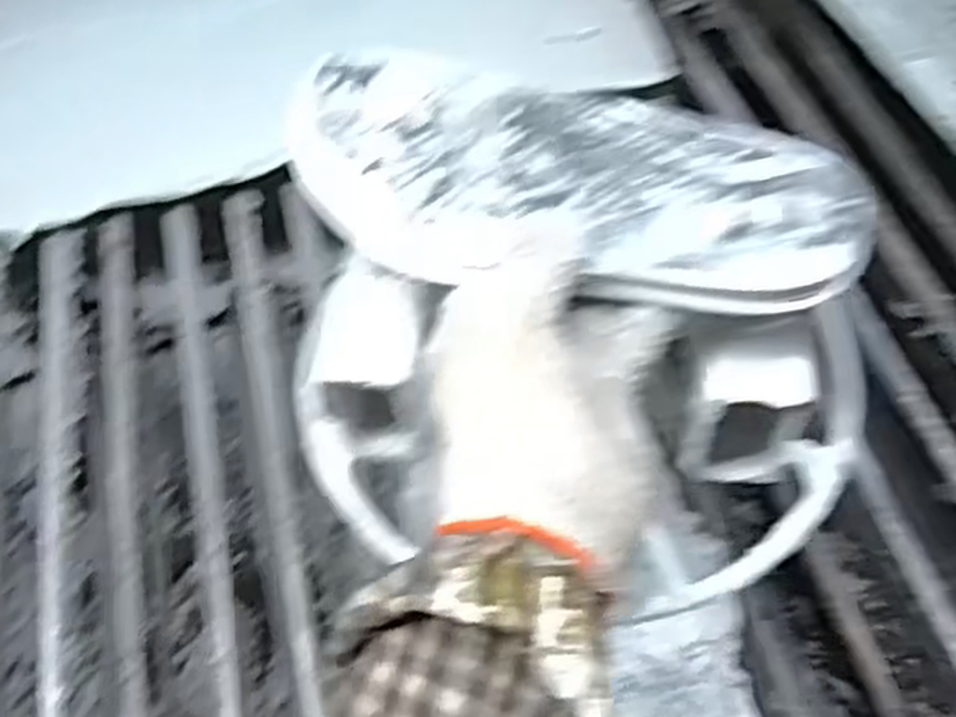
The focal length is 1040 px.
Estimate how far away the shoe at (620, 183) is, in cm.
42.8
